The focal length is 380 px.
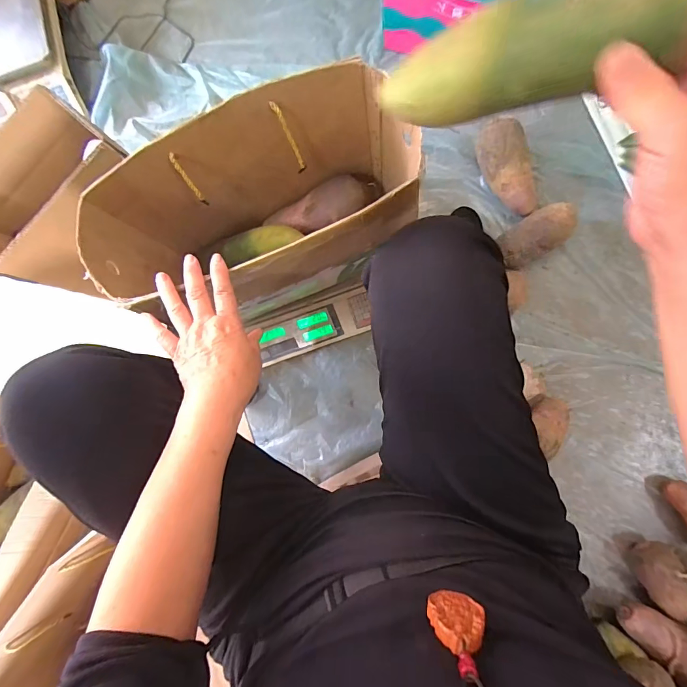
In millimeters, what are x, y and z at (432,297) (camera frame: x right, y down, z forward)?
(78, -40, 332)

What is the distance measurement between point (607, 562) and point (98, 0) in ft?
5.133

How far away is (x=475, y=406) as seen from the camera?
0.333 m

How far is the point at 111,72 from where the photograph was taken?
79.0 centimetres

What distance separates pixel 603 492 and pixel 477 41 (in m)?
0.754

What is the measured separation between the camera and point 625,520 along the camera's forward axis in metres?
0.677

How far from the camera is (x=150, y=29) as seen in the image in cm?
84.5

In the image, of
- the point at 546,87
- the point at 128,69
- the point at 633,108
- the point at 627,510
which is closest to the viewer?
the point at 633,108

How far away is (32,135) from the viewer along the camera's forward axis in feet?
1.962

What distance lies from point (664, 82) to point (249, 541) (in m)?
0.456

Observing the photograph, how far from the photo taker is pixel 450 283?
0.327 metres

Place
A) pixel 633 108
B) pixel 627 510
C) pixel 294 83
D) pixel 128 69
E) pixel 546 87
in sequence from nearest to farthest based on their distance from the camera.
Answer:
pixel 633 108 < pixel 546 87 < pixel 294 83 < pixel 627 510 < pixel 128 69

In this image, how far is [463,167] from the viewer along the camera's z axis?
73.8cm

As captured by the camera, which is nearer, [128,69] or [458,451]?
[458,451]

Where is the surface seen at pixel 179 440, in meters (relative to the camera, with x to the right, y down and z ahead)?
(-0.140, 0.083, 0.324)

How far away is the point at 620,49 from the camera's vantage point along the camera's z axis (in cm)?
19.2

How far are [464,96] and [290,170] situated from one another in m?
0.342

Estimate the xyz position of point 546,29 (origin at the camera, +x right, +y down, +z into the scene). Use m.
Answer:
(0.113, -0.174, 0.211)

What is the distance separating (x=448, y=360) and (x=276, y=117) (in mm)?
354

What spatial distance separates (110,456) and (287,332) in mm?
393

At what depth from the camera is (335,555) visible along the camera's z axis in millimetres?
319

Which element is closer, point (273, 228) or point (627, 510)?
point (273, 228)

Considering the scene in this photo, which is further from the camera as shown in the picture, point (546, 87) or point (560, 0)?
point (546, 87)
